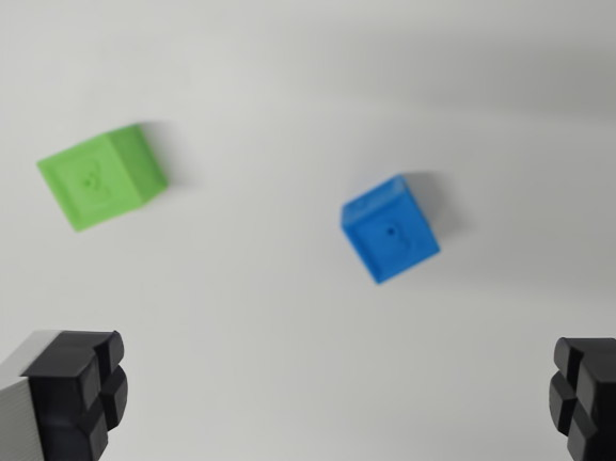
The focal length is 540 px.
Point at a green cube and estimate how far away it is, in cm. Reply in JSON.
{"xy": [104, 176], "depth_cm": 37.6}
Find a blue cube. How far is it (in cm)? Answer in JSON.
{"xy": [390, 228], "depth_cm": 38.6}
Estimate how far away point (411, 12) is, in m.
0.39
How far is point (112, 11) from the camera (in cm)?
39.4
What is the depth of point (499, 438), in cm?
48.3
